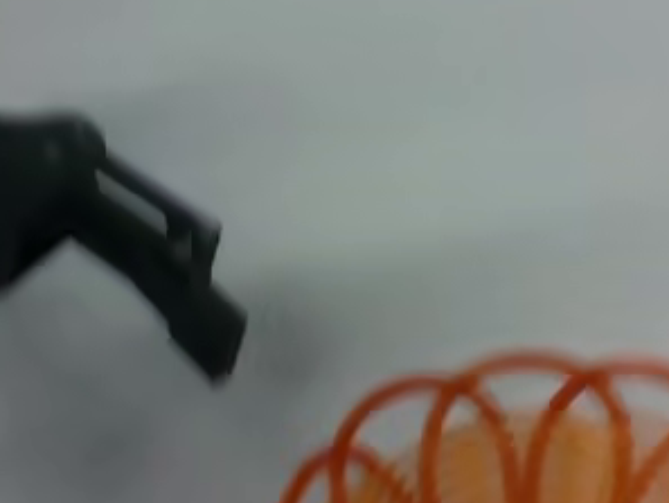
Give the depth of the spot at pixel [539, 228] relative to the camera. [cm] Tell me briefly. 41.4 cm from the camera.
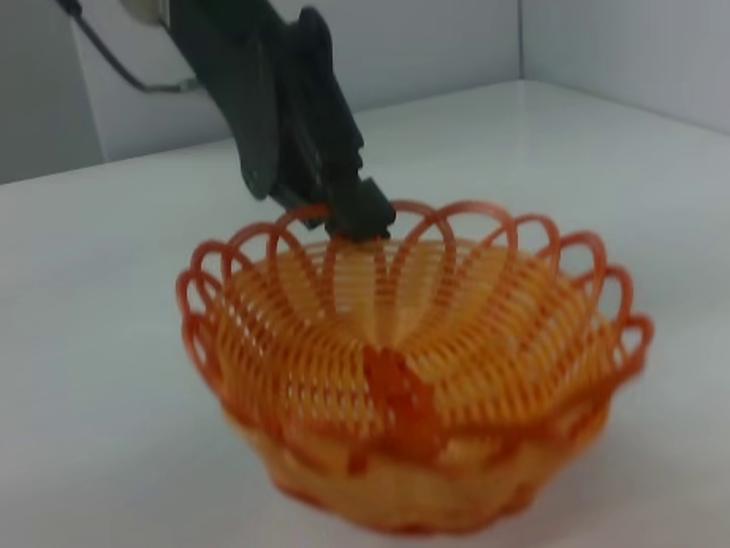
Give the depth of the basket at [415, 374] relative to the camera. [cm] Tell me briefly. 36.5 cm from the camera.
